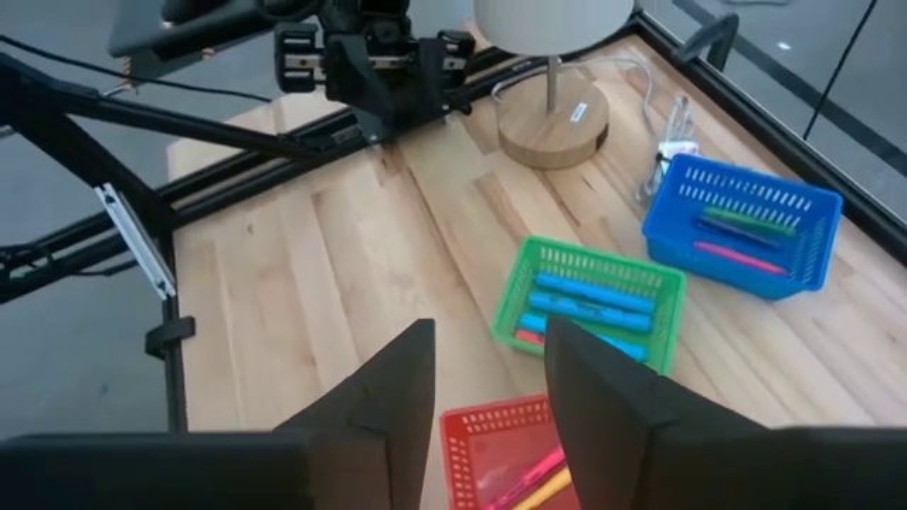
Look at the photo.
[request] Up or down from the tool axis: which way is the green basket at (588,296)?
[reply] Shift down.
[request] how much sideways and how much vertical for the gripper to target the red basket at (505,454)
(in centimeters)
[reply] It needs 4.0 cm right and 25.6 cm down.
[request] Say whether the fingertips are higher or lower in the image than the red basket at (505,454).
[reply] The fingertips are higher in the image.
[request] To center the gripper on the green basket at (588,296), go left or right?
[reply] I'd say right.
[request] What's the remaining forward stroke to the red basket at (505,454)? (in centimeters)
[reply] That'd be 22.9 cm.
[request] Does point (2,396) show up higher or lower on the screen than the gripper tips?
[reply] Point (2,396) is lower in the picture.
